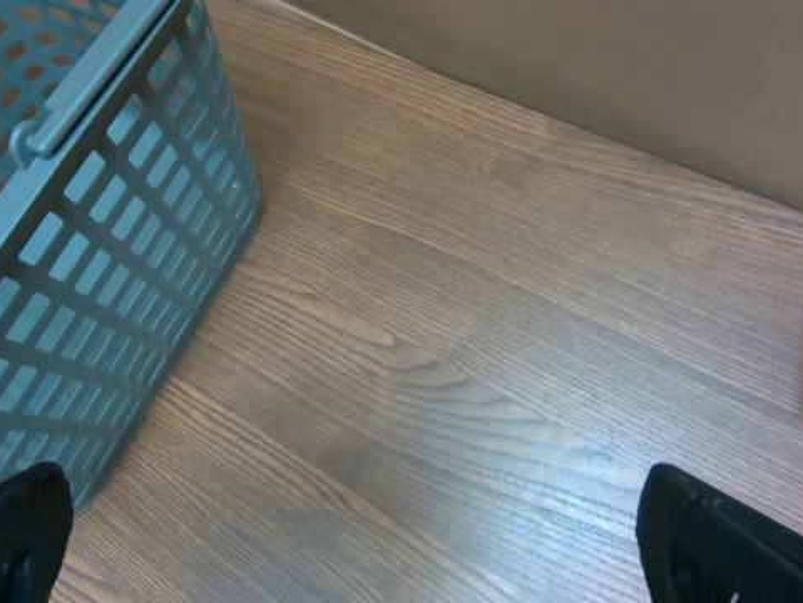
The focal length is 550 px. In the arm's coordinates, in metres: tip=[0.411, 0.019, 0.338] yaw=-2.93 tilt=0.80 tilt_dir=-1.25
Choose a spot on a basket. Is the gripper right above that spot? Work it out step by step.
Basket: at (32, 181)
Going straight down, the gripper lands at: (389, 496)
Error right in the picture ≈ -0.139 m
Error up in the picture ≈ 0.121 m
Picture right, in the arm's axes = (cos(yaw), sin(yaw)) = (cos(-2.93), sin(-2.93)) = (-0.978, -0.210)
Picture up, in the arm's axes = (-sin(yaw), cos(yaw)) = (0.210, -0.978)
Move = error right × picture right + error up × picture up = -0.139 × (-0.978, -0.210) + 0.121 × (0.210, -0.978) = (0.161, -0.089) m
New position = tip + move = (0.411, 0.019) + (0.161, -0.089) = (0.572, -0.070) m
Length of the move = √(0.161² + (-0.089)²) = 0.184 m
Lined up (within 0.02 m)? 0.184 ≥ 0.02, so no
